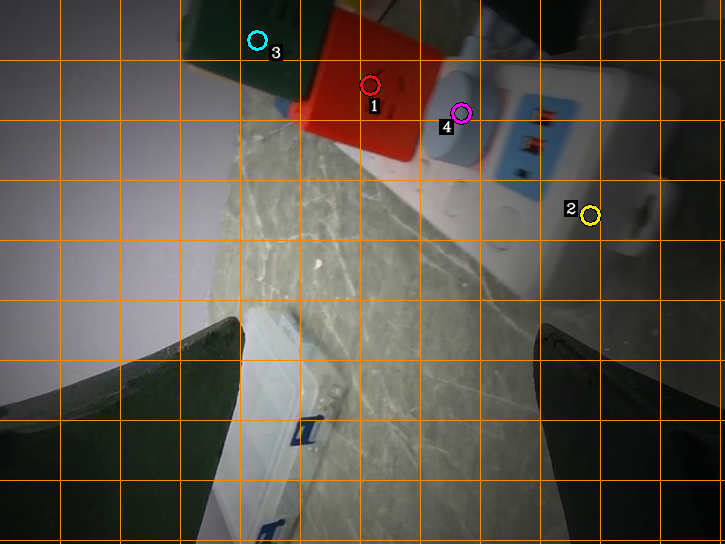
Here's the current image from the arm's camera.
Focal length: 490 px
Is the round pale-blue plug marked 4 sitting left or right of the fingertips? right
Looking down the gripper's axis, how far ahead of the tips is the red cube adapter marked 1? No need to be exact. around 143 millimetres
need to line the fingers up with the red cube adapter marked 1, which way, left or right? left
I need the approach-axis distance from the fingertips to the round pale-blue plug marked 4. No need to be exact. around 85 millimetres
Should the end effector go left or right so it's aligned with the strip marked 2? right
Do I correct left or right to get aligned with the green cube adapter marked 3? left
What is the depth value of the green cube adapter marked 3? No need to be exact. around 211 millimetres
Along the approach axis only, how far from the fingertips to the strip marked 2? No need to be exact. around 32 millimetres
